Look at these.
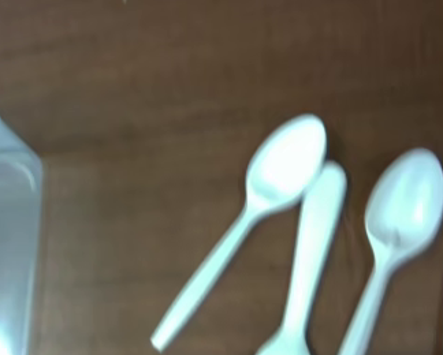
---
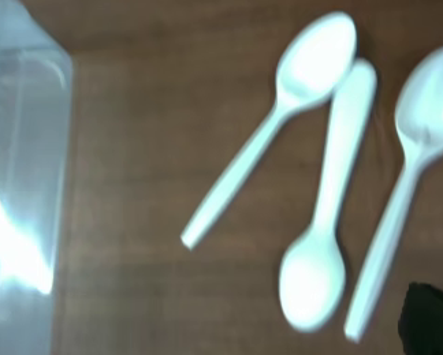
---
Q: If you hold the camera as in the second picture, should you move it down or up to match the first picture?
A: up
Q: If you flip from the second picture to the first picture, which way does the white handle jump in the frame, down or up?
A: down
